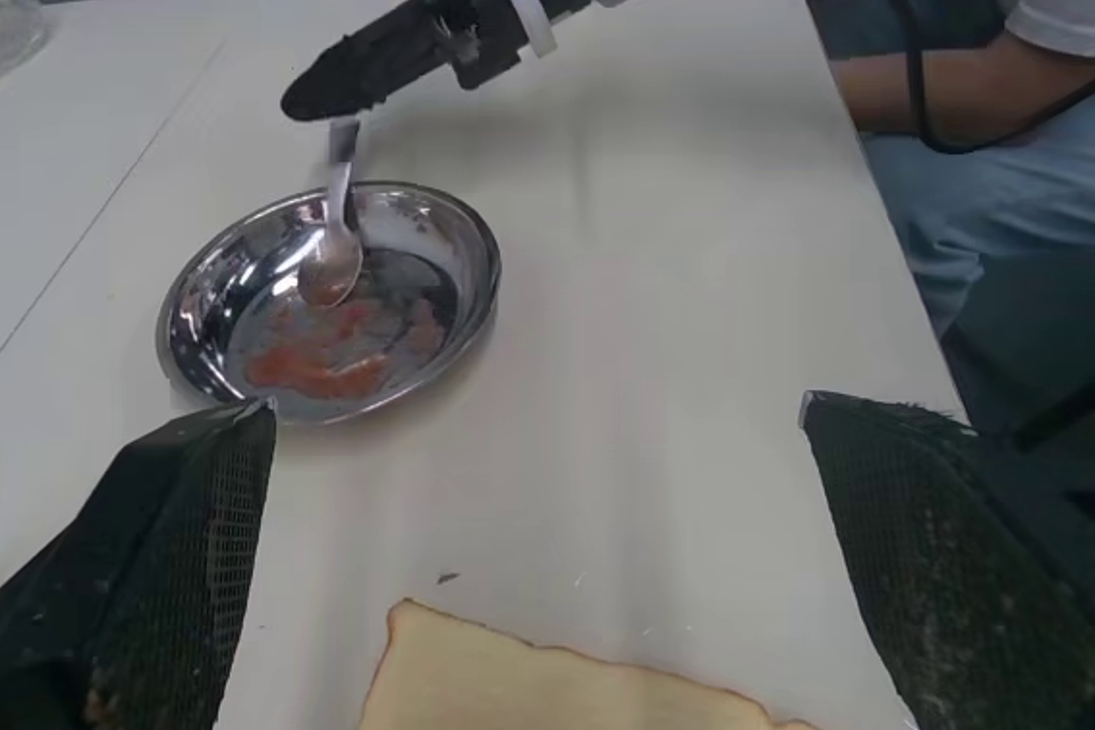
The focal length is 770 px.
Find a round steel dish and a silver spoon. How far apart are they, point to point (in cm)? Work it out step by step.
Round steel dish: at (240, 336), depth ≈ 32.1 cm
Silver spoon: at (331, 269), depth ≈ 34.0 cm
Difference in the image plane ≈ 4.6 cm
Depth difference = 34.0 − 32.1 = 1.9 cm
Total distance = √(difference in the image plane² + depth difference²) = √(4.6² + 1.9²) = 5.0 cm
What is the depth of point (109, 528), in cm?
6.4
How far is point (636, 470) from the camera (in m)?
0.253
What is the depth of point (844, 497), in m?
0.089
